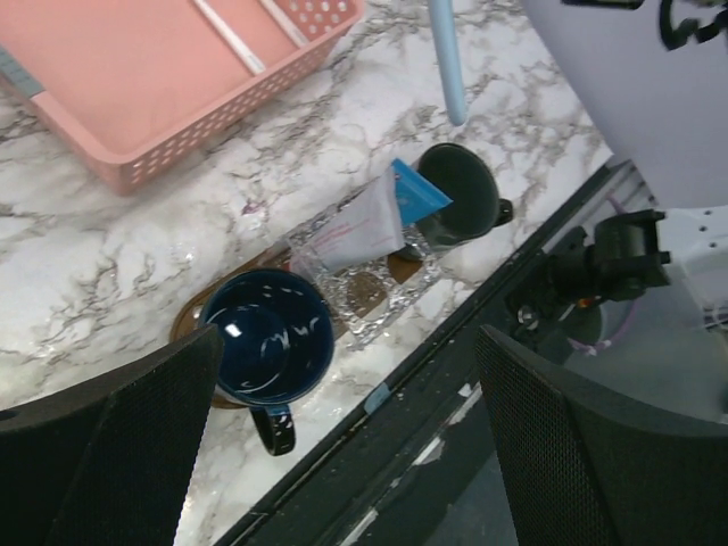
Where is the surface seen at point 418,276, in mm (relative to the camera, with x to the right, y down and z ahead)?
(40, -1, 359)

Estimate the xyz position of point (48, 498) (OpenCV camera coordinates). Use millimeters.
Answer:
(-50, 34, 69)

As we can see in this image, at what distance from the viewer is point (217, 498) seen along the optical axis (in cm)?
34.8

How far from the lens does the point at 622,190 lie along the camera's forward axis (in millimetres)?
720

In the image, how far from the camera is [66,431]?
73 millimetres

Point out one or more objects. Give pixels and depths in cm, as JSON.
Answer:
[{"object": "black rail", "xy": [456, 375], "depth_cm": 48.3}, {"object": "tube", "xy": [387, 211], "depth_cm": 26.2}]

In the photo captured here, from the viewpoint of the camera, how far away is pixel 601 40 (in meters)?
0.677

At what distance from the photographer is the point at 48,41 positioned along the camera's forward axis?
364 mm

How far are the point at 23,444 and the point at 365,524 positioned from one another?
0.390m

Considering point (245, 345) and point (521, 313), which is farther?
point (521, 313)

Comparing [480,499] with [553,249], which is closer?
[480,499]

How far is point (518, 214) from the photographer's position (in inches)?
23.21

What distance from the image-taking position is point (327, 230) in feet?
1.010

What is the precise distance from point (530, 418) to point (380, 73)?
51.6 cm

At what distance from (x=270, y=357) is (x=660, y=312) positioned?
2.059 feet

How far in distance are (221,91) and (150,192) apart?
125mm

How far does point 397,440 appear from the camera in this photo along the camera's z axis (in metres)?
0.432

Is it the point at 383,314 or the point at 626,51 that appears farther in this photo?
the point at 626,51
